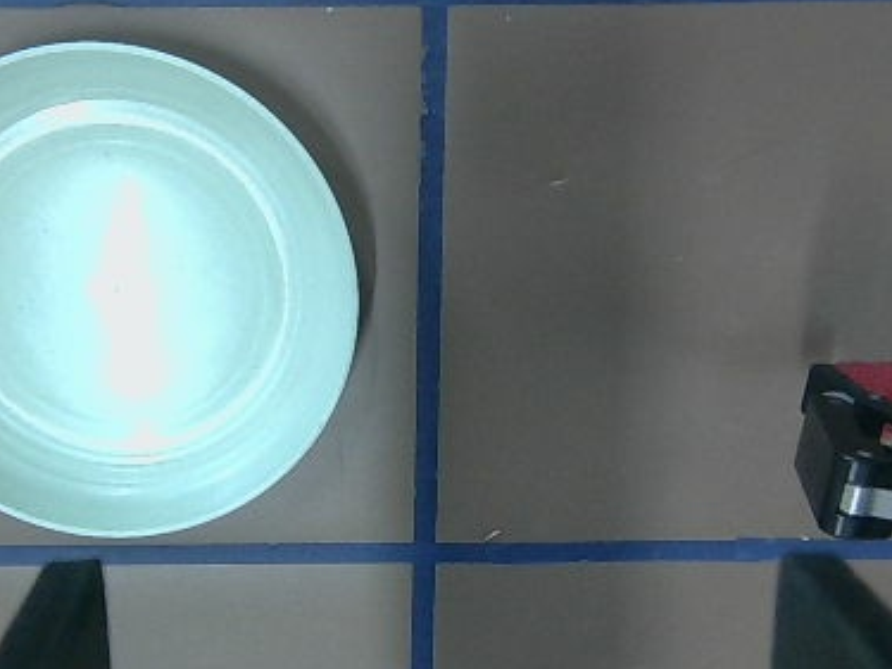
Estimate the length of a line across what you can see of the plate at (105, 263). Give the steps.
Real size ≈ 19.7 cm
Opposite edges: (104, 44), (104, 534)
Apparent size = 534 - 44 = 490 px
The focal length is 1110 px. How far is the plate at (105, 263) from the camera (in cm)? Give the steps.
Depth = focal length · real size / apparent size = 1110 · 19.7 / 490 = 44.6 cm
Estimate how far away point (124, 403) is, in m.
0.462
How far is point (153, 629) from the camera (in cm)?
50.1
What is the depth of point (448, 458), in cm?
47.8
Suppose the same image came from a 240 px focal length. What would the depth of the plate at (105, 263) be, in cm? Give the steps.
Depth = focal length · real size / apparent size = 240 · 19.7 / 490 = 9.6 cm
